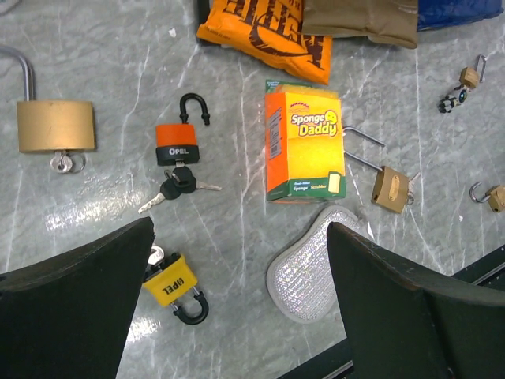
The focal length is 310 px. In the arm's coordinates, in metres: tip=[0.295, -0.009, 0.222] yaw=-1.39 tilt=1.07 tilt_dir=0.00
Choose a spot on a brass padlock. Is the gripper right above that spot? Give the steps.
Brass padlock: at (391, 195)
Where the gripper would land: (189, 235)
Gap right in the image ≈ 0.273 m
Gap up in the image ≈ 0.060 m
Image right, in the arm's axes = (cos(yaw), sin(yaw)) = (cos(-1.39), sin(-1.39)) = (0.180, -0.984)
Image up, in the arm's axes = (-sin(yaw), cos(yaw)) = (0.984, 0.180)
Move = gap right × image right + gap up × image up = 0.273 × (0.180, -0.984) + 0.060 × (0.984, 0.180) = (0.108, -0.258) m
Target = tip + move = (0.295, -0.009) + (0.108, -0.258) = (0.403, -0.267) m
Length of the move = √(0.108² + (-0.258)²) = 0.280 m
Lined up (within 0.02 m)? 0.280 ≥ 0.02, so no
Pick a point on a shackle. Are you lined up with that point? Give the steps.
Shackle: at (353, 129)
Where the gripper would land: (189, 235)
Gap right in the image ≈ 0.222 m
Gap up in the image ≈ 0.152 m
Image right, in the arm's axes = (cos(yaw), sin(yaw)) = (cos(-1.39), sin(-1.39)) = (0.180, -0.984)
Image up, in the arm's axes = (-sin(yaw), cos(yaw)) = (0.984, 0.180)
Move = gap right × image right + gap up × image up = 0.222 × (0.180, -0.984) + 0.152 × (0.984, 0.180) = (0.190, -0.191) m
Target = tip + move = (0.295, -0.009) + (0.190, -0.191) = (0.485, -0.200) m
Length of the move = √(0.190² + (-0.191)²) = 0.269 m
Lined up (within 0.02 m)? 0.269 ≥ 0.02, so no
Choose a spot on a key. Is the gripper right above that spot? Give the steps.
Key: at (169, 193)
Where the gripper would land: (189, 235)
Gap right in the image ≈ -0.024 m
Gap up in the image ≈ 0.046 m
Image right, in the arm's axes = (cos(yaw), sin(yaw)) = (cos(-1.39), sin(-1.39)) = (0.180, -0.984)
Image up, in the arm's axes = (-sin(yaw), cos(yaw)) = (0.984, 0.180)
Move = gap right × image right + gap up × image up = -0.024 × (0.180, -0.984) + 0.046 × (0.984, 0.180) = (0.041, 0.032) m
Target = tip + move = (0.295, -0.009) + (0.041, 0.032) = (0.336, 0.023) m
Length of the move = √(0.041² + 0.032²) = 0.052 m
Lined up (within 0.02 m)? 0.052 ≥ 0.02, so no
